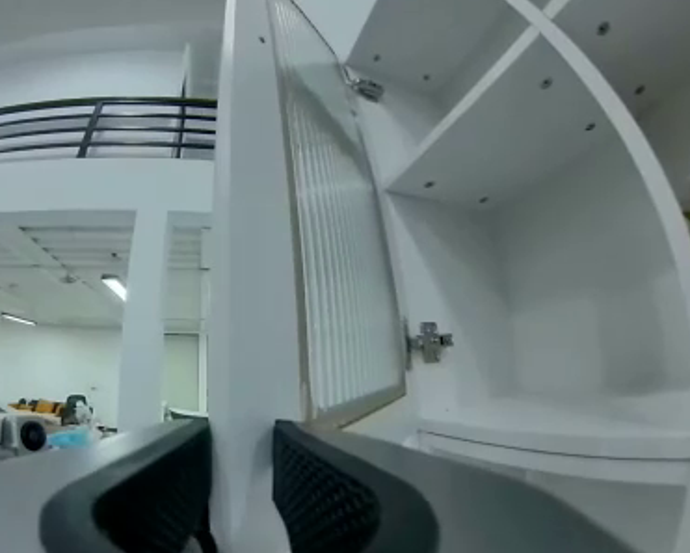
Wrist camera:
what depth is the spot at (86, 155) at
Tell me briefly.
Along the camera's viewing axis, the spot at (86, 155) is 153.8 centimeters out.

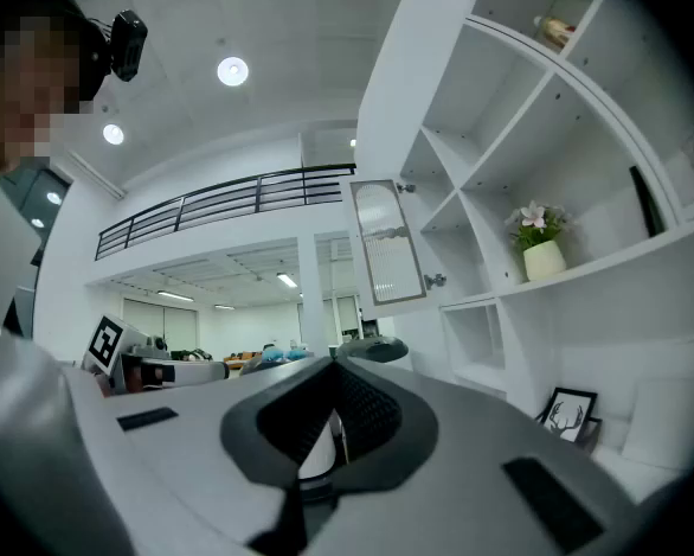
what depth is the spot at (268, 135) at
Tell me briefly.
Along the camera's viewing axis, the spot at (268, 135) is 274.2 centimeters out.

